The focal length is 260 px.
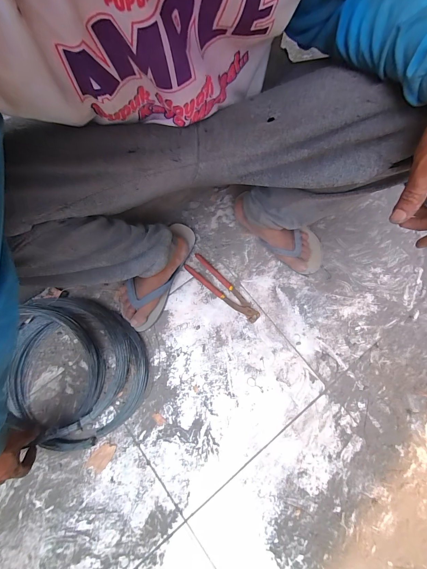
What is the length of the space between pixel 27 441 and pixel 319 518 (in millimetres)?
565

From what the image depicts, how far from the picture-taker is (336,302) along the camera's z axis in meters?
0.63

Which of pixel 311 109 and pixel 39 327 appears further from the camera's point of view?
pixel 39 327

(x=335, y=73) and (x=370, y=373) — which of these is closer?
(x=335, y=73)

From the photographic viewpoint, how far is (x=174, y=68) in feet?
0.78

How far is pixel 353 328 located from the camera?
607 millimetres

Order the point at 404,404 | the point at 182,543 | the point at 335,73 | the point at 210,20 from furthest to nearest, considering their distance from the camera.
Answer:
1. the point at 404,404
2. the point at 182,543
3. the point at 335,73
4. the point at 210,20

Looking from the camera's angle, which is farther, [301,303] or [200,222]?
[200,222]

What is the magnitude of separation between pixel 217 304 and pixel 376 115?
1.476 feet

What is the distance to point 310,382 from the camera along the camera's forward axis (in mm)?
575

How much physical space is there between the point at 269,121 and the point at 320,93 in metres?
0.07

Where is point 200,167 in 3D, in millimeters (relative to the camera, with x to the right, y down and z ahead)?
(-18, -173, 389)

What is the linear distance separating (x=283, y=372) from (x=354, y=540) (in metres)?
0.33

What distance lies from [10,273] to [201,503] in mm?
539

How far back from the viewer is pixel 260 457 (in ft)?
1.74

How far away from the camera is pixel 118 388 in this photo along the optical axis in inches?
21.86

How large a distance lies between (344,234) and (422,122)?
402mm

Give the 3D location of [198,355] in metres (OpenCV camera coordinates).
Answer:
(-0.032, 0.164, 0.595)

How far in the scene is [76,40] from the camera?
7.61 inches

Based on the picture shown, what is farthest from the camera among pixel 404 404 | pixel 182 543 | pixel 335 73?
pixel 404 404

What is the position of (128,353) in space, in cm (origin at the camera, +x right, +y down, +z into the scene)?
(-18.5, 15.3, 57.2)

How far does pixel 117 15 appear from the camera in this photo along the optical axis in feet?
0.62

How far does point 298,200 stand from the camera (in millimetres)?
478
